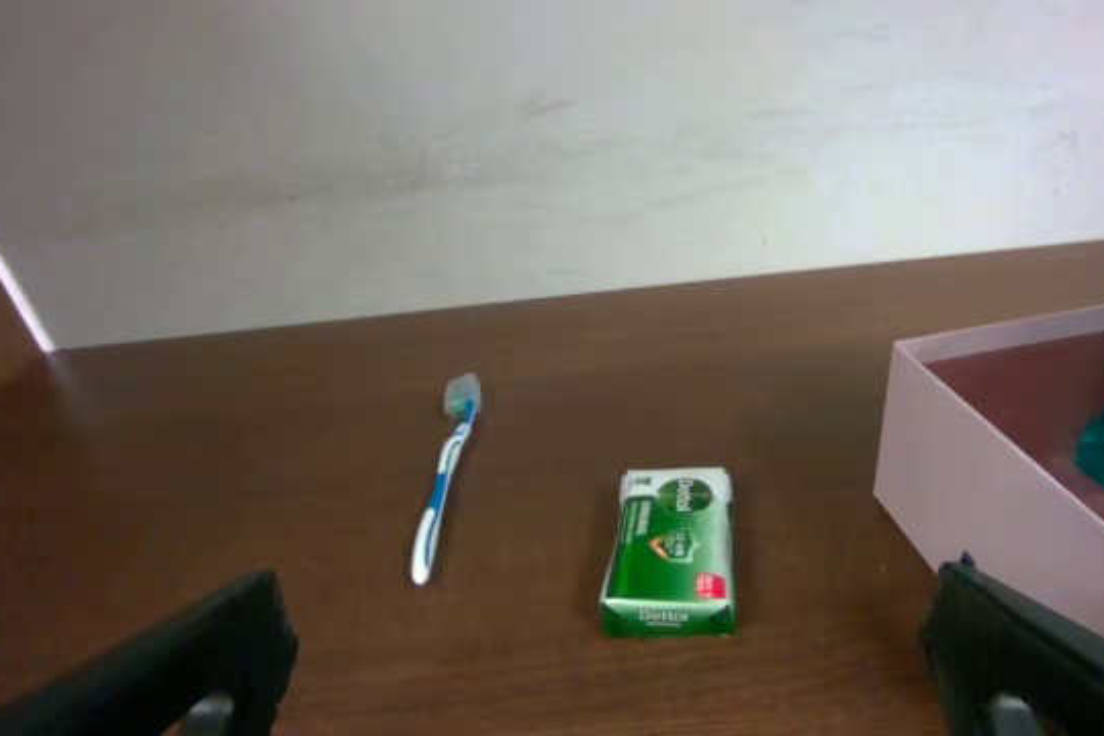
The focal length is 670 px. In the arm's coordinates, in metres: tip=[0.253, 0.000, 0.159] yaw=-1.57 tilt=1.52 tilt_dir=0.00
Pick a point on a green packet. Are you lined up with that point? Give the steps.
Green packet: pixel (667, 585)
Spot straight below the gripper: below the image
Gap right in the image ≈ 0.010 m
Gap up in the image ≈ 0.134 m
Image right, in the arm's axes = (cos(yaw), sin(yaw)) = (cos(-1.57), sin(-1.57)) = (0.001, -1.000)
Image up, in the arm's axes = (-sin(yaw), cos(yaw)) = (1.000, 0.001)
Move = gap right * image right + gap up * image up = 0.010 * (0.001, -1.000) + 0.134 * (1.000, 0.001) = (0.134, -0.010) m
New position = tip + move = (0.253, 0.000) + (0.134, -0.010) = (0.387, -0.010) m
Length of the move = sqrt(0.134^2 + (-0.010)^2) = 0.134 m
Lined up (within 0.02 m)? 0.134 >= 0.02, so no
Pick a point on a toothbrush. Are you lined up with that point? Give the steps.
Toothbrush: pixel (463, 399)
Spot straight below the gripper: below the image
Gap right in the image ≈ -0.120 m
Gap up in the image ≈ 0.327 m
Image right, in the arm's axes = (cos(yaw), sin(yaw)) = (cos(-1.57), sin(-1.57)) = (0.001, -1.000)
Image up, in the arm's axes = (-sin(yaw), cos(yaw)) = (1.000, 0.001)
Move = gap right * image right + gap up * image up = -0.120 * (0.001, -1.000) + 0.327 * (1.000, 0.001) = (0.327, 0.120) m
New position = tip + move = (0.253, 0.000) + (0.327, 0.120) = (0.580, 0.120) m
Length of the move = sqrt(0.327^2 + 0.120^2) = 0.348 m
Lined up (within 0.02 m)? 0.348 >= 0.02, so no
